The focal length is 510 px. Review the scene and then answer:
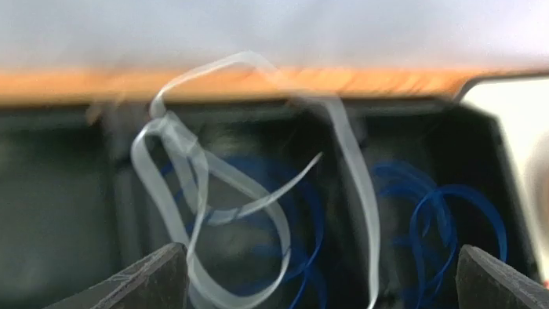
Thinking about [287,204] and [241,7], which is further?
[287,204]

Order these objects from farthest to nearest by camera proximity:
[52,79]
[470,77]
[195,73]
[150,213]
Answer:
1. [470,77]
2. [195,73]
3. [52,79]
4. [150,213]

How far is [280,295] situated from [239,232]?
0.161 ft

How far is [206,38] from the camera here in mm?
318

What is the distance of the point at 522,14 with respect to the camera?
0.354m

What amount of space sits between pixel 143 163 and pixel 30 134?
0.076m

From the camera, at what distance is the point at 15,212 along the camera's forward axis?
302 mm

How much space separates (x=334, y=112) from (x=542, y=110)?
259 millimetres

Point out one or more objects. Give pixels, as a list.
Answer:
- blurred white cable (263, 226)

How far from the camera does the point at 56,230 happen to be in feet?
1.005

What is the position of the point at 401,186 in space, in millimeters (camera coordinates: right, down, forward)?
(98, 24, 383)

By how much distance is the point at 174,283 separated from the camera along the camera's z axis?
13.4cm

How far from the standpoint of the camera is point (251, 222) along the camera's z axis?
341mm

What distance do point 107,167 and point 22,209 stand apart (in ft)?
0.279

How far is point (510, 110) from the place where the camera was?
44.1 cm

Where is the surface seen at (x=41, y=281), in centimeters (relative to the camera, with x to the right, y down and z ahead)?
(-13.0, 7.2, 29.5)

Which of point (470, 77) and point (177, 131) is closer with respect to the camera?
point (177, 131)

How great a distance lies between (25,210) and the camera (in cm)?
30.4
